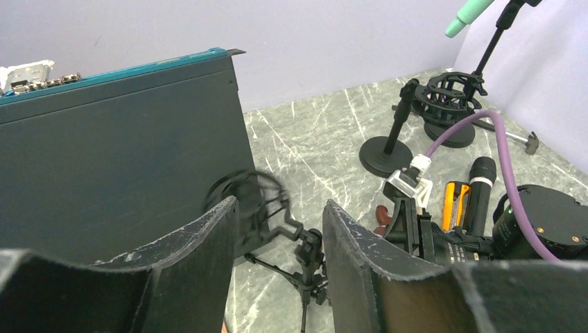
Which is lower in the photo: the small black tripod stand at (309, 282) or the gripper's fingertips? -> the small black tripod stand at (309, 282)
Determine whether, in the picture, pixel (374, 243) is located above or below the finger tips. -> below
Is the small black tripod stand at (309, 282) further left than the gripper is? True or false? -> false
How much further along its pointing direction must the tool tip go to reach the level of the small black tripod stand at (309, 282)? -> approximately 4.5 cm
